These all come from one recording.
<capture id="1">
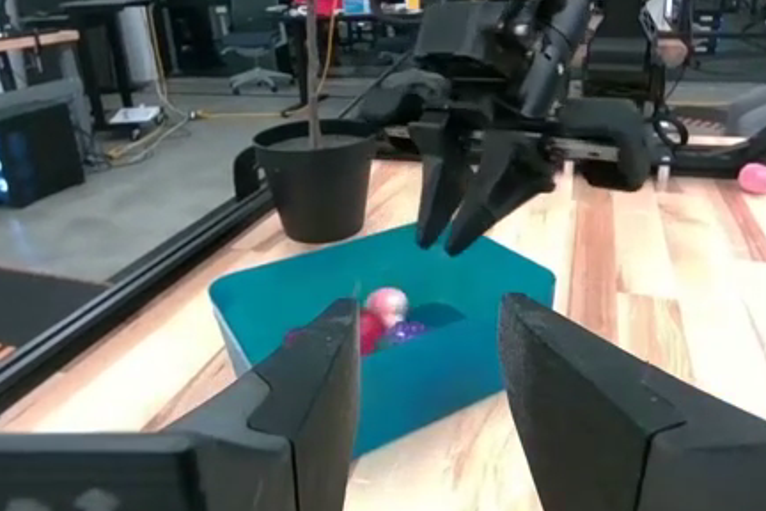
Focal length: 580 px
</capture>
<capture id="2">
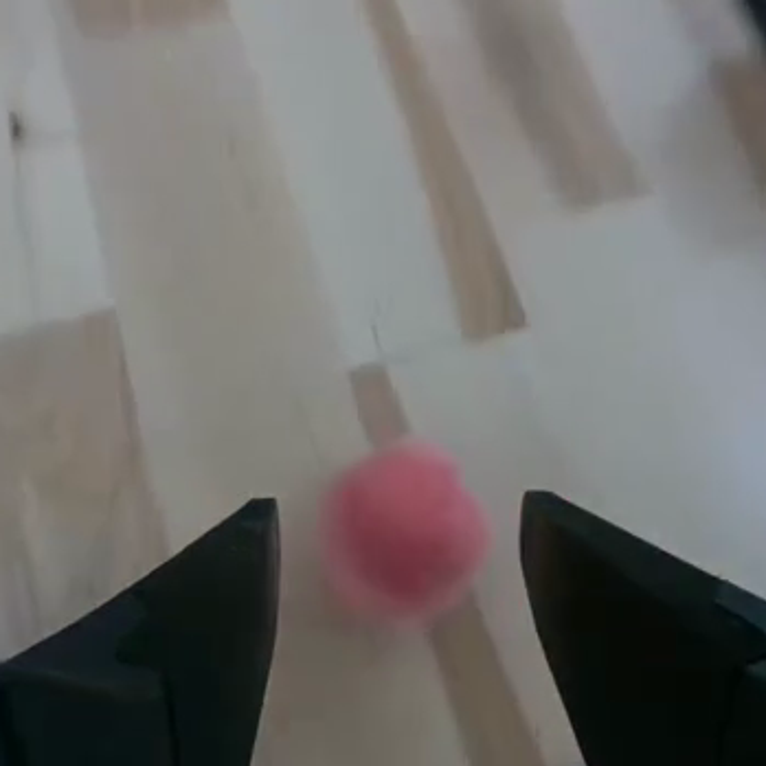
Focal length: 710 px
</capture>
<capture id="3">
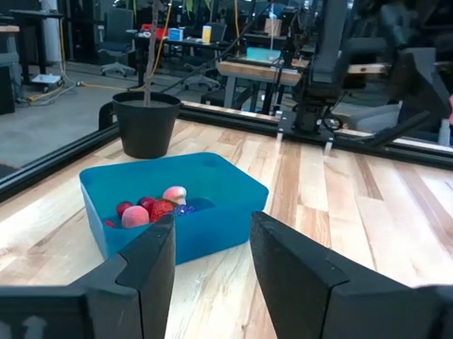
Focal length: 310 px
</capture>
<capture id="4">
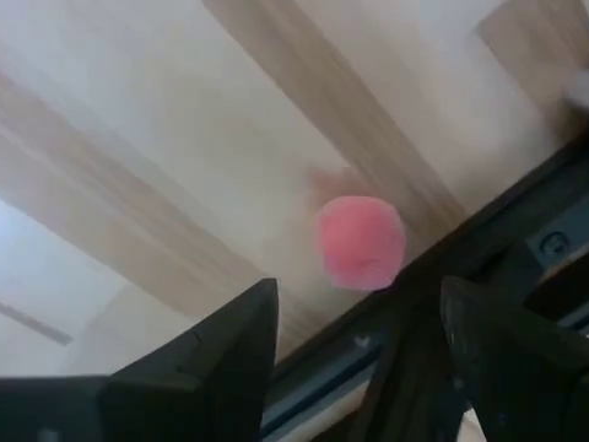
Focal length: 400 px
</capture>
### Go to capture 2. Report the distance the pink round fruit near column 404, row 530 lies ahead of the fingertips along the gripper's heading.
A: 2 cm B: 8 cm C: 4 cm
A

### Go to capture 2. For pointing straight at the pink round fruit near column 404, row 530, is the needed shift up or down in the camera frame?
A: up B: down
B

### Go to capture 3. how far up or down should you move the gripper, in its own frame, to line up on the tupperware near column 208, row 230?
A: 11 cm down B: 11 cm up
A

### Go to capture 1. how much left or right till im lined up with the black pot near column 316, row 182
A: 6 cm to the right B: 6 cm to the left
B

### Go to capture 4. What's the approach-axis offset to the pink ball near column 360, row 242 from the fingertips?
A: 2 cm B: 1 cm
A

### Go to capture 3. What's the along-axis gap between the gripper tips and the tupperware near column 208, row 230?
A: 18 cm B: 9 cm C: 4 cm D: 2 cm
A

